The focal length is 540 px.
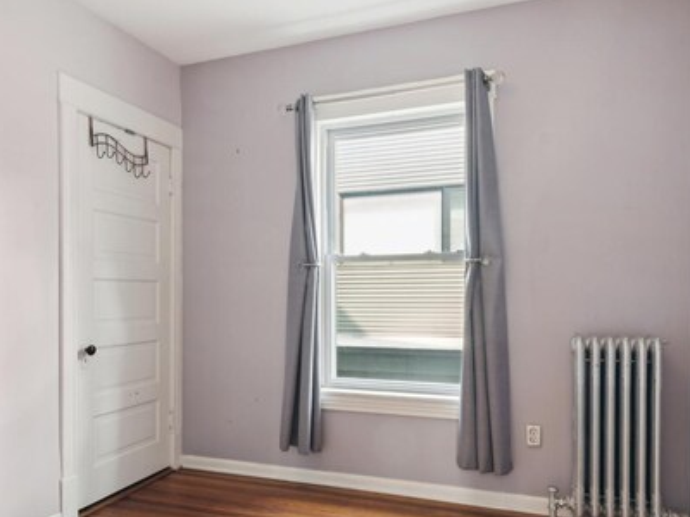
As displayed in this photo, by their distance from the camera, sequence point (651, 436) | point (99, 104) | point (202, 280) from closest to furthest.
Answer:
point (651, 436) → point (99, 104) → point (202, 280)

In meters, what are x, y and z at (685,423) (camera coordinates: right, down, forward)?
(1.65, 0.80, 2.56)

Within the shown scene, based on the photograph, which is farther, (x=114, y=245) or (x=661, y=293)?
(x=114, y=245)

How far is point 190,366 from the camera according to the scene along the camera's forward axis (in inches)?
142

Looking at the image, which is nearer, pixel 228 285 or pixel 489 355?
pixel 489 355

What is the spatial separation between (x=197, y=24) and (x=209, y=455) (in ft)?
8.78

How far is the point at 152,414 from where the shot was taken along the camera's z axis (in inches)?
134

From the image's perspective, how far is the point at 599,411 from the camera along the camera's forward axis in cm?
251

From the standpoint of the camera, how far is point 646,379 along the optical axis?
2.45m

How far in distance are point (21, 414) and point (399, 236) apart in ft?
7.07

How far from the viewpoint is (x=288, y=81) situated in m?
3.45

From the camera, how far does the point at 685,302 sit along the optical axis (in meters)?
2.61

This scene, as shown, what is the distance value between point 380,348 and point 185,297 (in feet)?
4.51

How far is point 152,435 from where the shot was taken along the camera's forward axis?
11.1ft

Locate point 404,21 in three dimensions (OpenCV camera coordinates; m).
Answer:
(0.34, -1.35, 3.17)

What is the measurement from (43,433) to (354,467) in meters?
1.68

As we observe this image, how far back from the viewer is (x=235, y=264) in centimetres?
352

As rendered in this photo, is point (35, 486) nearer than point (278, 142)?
Yes

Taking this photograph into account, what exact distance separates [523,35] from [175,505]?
3.19 metres

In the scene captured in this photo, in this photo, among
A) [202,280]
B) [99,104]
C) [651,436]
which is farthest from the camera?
[202,280]

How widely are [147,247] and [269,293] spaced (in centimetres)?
81

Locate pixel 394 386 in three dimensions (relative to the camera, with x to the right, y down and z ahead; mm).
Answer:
(295, 773, 3188)

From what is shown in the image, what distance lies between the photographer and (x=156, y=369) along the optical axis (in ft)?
11.2
